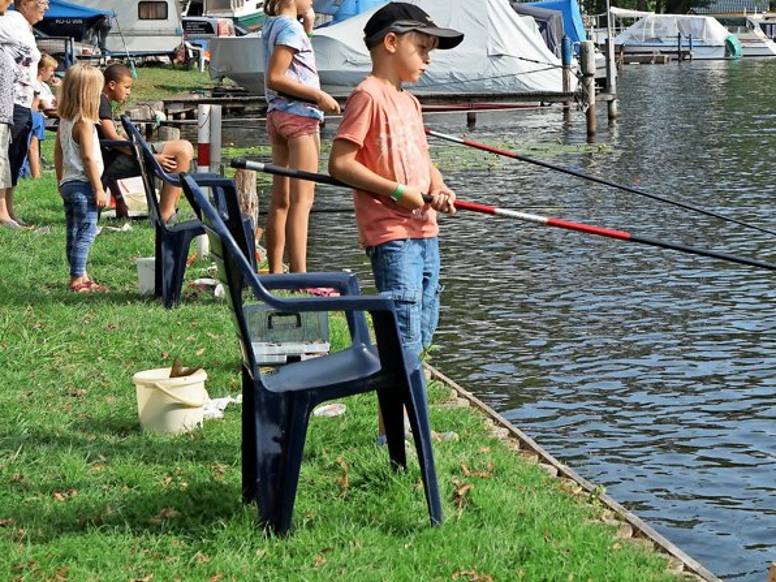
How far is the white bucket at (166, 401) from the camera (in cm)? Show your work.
Edges: (136, 401), (209, 401)
Real size ~ 31.9 cm
Size in the image = 209 - 136 = 73 px
Focal length ~ 1510 px
Distance = focal length * real size / size in the image = 1510 * 31.9 / 73 = 659.8 cm
